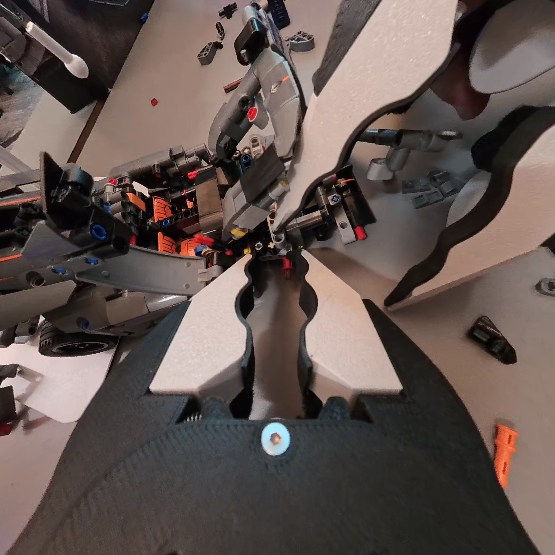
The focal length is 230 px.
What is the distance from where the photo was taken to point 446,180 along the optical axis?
0.482 ft

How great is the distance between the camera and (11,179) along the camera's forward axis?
15.0 centimetres

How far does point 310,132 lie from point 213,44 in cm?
28.9

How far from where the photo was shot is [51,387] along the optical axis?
0.193m

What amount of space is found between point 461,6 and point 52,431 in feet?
1.058

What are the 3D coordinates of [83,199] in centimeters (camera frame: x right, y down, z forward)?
(-6.3, -2.5, 7.5)

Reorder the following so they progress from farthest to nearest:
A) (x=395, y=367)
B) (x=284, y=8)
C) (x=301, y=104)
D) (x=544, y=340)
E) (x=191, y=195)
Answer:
1. (x=284, y=8)
2. (x=191, y=195)
3. (x=544, y=340)
4. (x=301, y=104)
5. (x=395, y=367)

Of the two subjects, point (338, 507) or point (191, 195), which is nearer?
point (338, 507)

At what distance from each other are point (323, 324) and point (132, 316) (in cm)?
11.2

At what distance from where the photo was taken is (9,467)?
0.185 metres

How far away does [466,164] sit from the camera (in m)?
0.150

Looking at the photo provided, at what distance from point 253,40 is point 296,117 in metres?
0.050

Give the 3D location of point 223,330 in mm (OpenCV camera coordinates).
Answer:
(-18, 18, 80)

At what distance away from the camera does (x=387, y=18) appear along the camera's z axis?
0.218 ft

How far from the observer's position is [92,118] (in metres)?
0.317

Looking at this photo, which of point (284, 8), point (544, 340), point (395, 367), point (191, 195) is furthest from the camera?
point (284, 8)

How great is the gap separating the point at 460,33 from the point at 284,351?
16.5 centimetres

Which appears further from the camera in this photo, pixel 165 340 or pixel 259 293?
pixel 259 293

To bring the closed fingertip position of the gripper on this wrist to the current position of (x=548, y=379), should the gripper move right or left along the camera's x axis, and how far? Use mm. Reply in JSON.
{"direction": "right", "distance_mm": 127}

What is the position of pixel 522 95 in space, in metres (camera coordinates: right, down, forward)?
(0.160, -0.119, 0.152)

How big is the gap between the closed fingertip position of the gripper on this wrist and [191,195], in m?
0.076

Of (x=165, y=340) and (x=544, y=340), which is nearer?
(x=165, y=340)

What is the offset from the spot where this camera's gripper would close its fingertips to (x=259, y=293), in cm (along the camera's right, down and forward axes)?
(-1.3, 2.7, 1.4)

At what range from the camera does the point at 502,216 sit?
0.080 m

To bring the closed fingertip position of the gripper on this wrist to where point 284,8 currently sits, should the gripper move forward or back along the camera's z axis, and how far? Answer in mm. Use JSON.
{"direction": "forward", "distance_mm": 96}

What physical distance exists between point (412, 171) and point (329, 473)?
179mm

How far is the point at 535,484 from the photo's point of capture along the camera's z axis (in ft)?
0.331
